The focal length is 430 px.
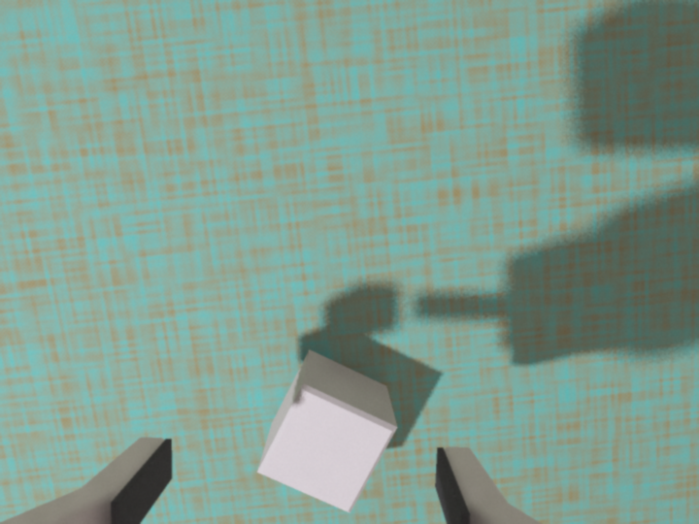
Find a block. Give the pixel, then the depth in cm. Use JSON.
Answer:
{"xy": [329, 432], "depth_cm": 12.6}

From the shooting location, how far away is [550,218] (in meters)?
0.150

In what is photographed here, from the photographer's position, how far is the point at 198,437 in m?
0.158

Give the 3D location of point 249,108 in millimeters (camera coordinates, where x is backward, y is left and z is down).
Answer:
(-142, 33, -51)

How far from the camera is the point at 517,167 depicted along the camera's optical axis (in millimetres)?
147

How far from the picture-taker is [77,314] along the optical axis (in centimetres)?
15.0

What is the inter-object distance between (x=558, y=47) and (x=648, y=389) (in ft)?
0.416

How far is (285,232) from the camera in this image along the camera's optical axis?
0.486 ft

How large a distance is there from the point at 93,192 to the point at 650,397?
0.697 ft

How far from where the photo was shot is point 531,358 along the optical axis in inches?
6.18

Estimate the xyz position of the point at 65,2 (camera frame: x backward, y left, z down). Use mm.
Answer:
(-136, 90, -82)

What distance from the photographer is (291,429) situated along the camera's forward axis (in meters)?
0.125

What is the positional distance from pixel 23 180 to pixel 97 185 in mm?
24

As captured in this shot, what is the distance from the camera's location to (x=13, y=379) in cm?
15.3

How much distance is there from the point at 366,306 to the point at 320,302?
0.053 ft
